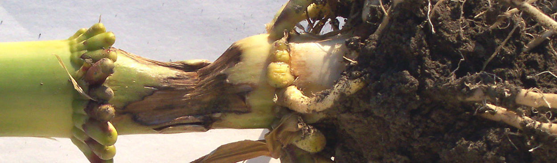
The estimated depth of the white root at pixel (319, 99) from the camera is 21.9 cm.
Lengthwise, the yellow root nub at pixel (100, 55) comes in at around 1.0 cm.
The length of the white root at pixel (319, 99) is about 2.5 cm.
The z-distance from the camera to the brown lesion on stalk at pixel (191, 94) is 23.3 cm.
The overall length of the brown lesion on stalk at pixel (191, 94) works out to 4.2 cm.
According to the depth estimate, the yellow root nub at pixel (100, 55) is 21.9 cm from the camera.
